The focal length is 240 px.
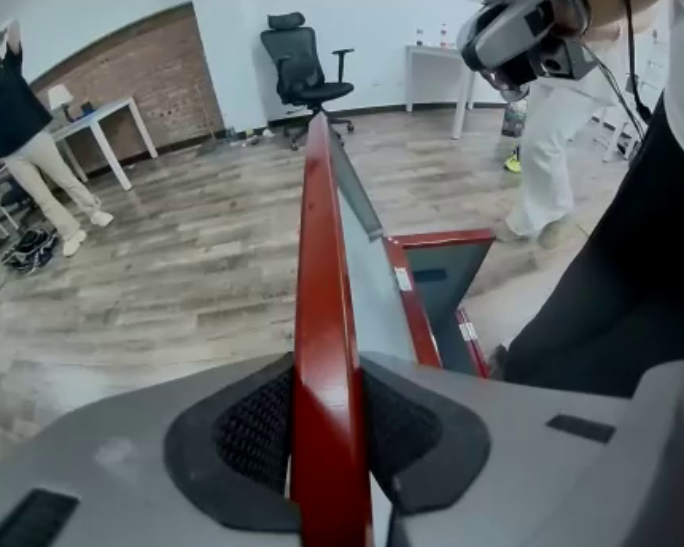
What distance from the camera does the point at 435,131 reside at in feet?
6.389

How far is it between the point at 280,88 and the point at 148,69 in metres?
1.454

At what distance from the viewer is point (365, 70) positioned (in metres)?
1.955

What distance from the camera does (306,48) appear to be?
1.533 meters

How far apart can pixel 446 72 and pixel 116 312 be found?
11.675 feet

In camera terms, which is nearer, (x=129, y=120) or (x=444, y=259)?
(x=444, y=259)

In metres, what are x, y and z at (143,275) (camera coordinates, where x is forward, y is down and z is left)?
(0.997, 0.045, 0.999)

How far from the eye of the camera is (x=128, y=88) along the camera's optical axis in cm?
139.4

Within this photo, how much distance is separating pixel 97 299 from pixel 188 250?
0.569m

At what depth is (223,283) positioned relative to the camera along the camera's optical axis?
38.05 inches

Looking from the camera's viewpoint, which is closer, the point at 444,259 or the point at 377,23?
the point at 444,259

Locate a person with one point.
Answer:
(18, 132)

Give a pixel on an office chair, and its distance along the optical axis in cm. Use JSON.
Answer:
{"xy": [299, 69], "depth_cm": 162.9}

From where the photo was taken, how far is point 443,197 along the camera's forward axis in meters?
1.298

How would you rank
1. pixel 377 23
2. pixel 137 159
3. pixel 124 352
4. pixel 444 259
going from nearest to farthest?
pixel 444 259
pixel 124 352
pixel 377 23
pixel 137 159

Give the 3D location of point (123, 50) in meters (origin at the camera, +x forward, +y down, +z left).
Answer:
(1.099, -2.038, 2.038)

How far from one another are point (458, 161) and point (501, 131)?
1.020 meters

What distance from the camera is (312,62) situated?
163.3cm

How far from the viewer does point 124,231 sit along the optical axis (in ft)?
4.031
